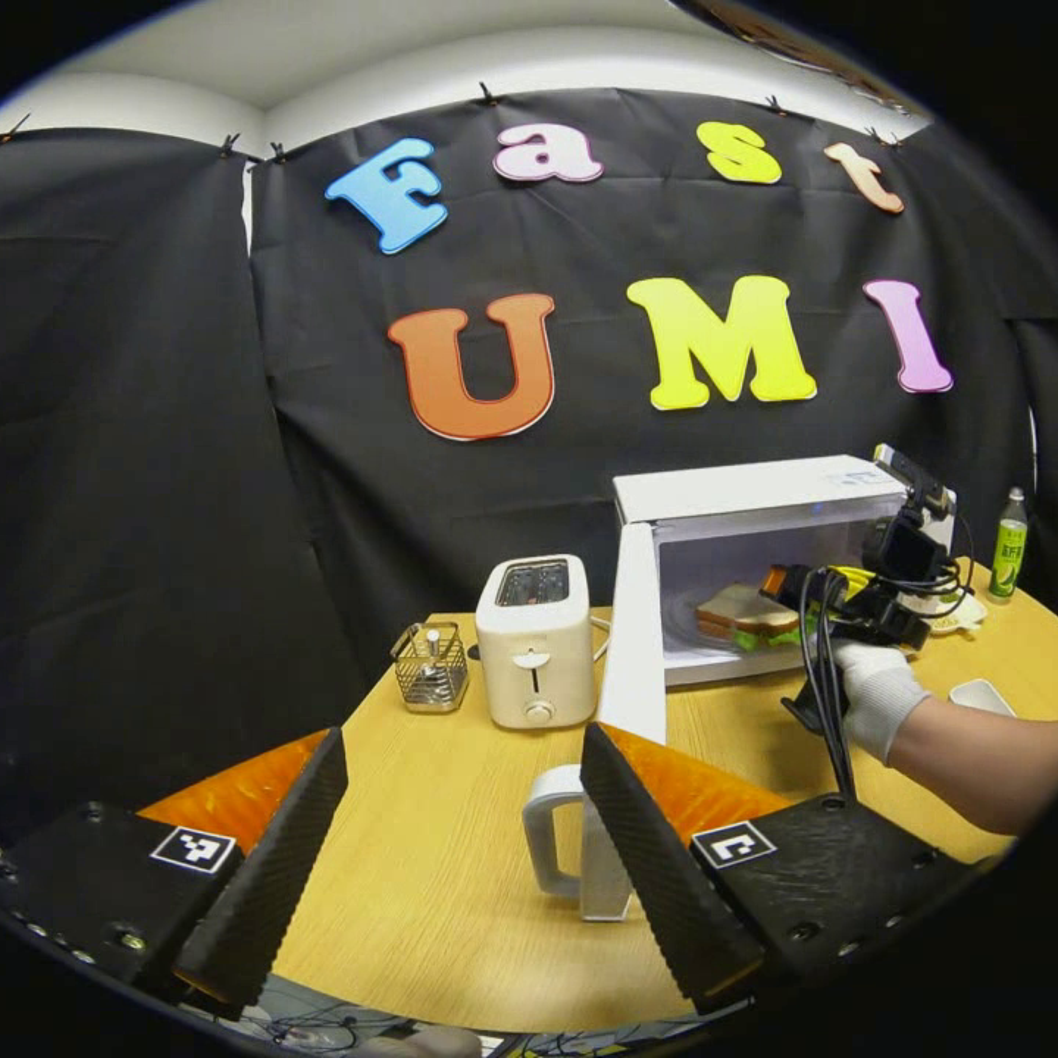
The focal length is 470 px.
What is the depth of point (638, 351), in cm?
72.5
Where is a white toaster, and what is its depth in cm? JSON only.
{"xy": [531, 607], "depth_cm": 45.6}
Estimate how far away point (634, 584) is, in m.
0.294
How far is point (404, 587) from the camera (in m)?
0.865
